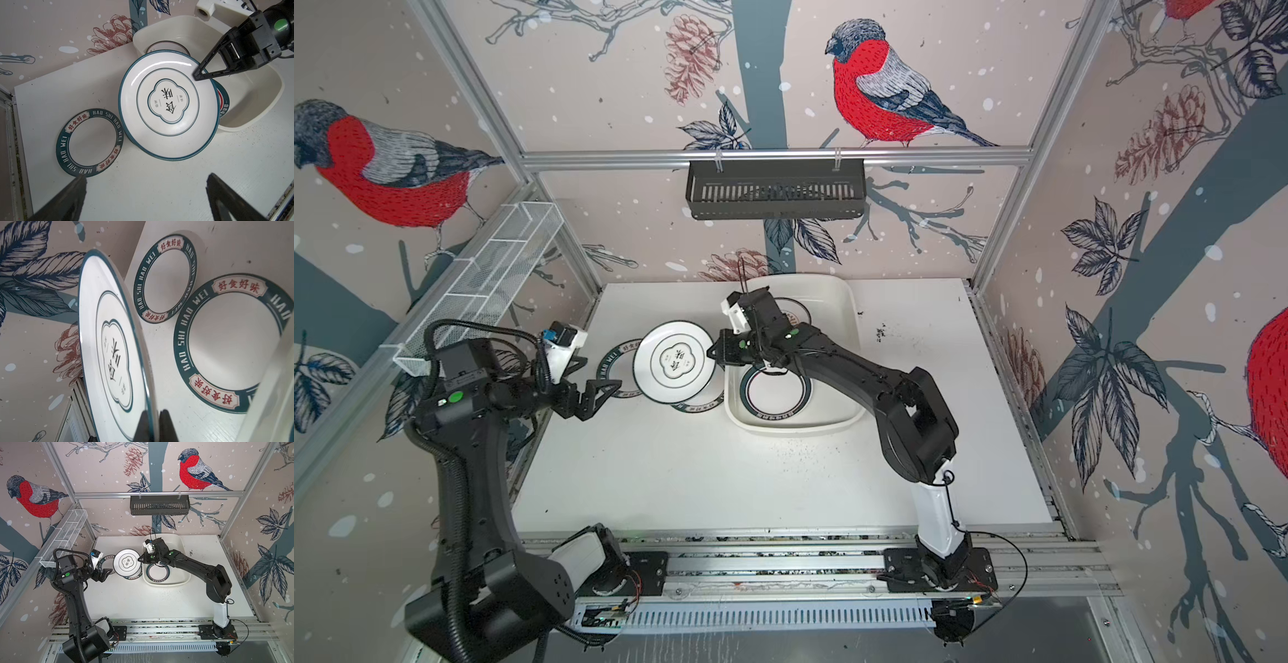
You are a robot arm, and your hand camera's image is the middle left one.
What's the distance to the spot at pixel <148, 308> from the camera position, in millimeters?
387 mm
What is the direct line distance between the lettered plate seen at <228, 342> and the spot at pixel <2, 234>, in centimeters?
50.7 cm
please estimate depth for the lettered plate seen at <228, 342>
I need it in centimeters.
25.0 cm
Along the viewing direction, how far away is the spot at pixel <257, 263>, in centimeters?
23.3 cm
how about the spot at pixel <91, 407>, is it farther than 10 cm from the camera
yep
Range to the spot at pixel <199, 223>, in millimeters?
319 mm
